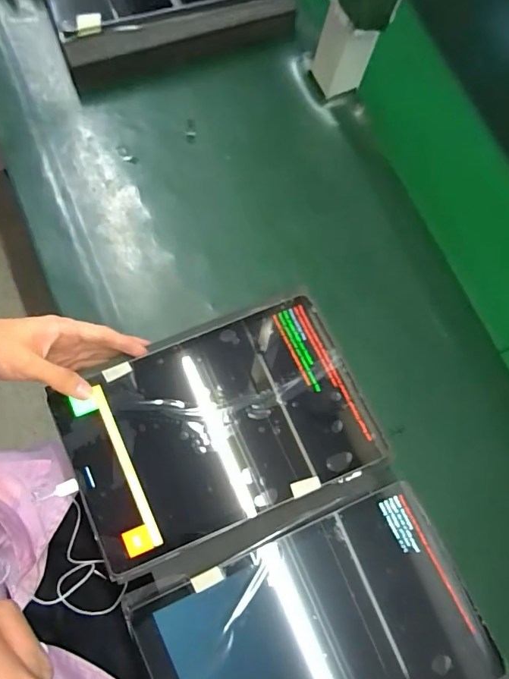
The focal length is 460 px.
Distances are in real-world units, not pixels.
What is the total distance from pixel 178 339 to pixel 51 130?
295 millimetres

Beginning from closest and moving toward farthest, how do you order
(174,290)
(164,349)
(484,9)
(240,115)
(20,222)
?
(164,349), (174,290), (240,115), (484,9), (20,222)

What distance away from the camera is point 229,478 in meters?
0.365

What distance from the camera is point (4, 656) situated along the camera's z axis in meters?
0.195

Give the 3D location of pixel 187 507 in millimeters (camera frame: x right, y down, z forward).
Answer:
(-55, 139, 352)

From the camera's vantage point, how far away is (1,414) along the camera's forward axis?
1069 millimetres

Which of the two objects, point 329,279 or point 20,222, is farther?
point 20,222

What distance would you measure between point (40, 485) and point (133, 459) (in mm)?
230

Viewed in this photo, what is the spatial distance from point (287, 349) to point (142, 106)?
0.337 m

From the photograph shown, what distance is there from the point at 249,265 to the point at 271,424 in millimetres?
179

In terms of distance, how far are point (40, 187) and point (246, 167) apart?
0.221 meters

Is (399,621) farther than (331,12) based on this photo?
No

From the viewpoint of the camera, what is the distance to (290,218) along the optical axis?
1.694 feet

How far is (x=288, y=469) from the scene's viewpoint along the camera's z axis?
0.376 m

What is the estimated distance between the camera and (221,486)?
362 mm

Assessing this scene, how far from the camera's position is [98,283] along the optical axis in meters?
0.470

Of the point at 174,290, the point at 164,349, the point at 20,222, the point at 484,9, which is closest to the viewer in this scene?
the point at 164,349

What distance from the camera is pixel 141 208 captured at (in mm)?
510

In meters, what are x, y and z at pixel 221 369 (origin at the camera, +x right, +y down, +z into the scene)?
(-0.032, 0.031, 0.407)

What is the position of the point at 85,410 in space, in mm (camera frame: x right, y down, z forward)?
(-146, 63, 375)

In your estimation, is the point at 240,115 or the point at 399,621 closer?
the point at 399,621

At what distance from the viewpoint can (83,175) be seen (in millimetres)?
520

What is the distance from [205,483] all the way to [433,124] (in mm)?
482
